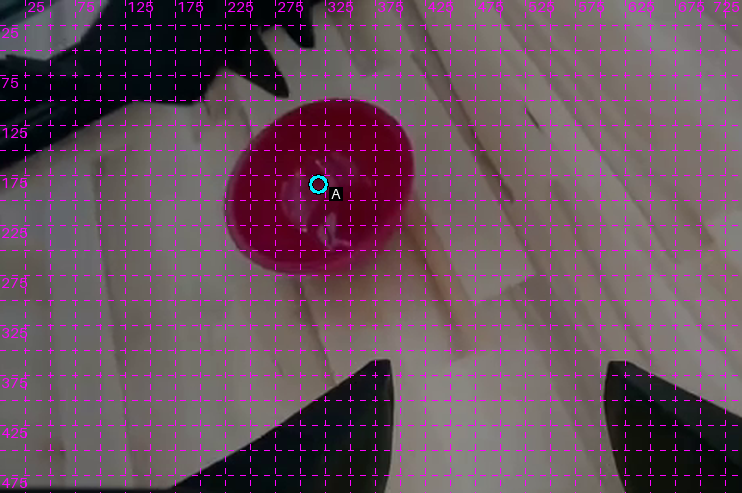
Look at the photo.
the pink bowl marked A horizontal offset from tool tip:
left: 9.8 cm
